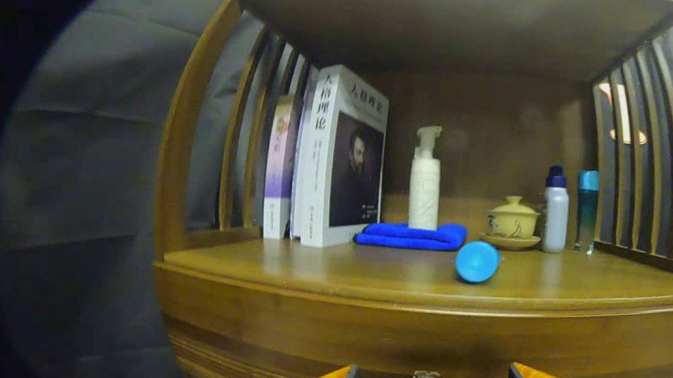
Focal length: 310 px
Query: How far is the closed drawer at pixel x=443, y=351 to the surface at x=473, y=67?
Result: Roughly 547 mm.
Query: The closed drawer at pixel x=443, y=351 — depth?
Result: Its depth is about 151 mm.
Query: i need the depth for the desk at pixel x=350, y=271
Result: 240 mm.
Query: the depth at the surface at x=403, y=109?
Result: 566 mm.
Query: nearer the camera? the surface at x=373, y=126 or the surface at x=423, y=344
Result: The surface at x=423, y=344, I think.
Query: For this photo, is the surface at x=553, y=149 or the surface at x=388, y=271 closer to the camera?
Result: That's the surface at x=388, y=271.
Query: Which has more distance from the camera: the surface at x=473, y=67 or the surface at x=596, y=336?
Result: the surface at x=473, y=67
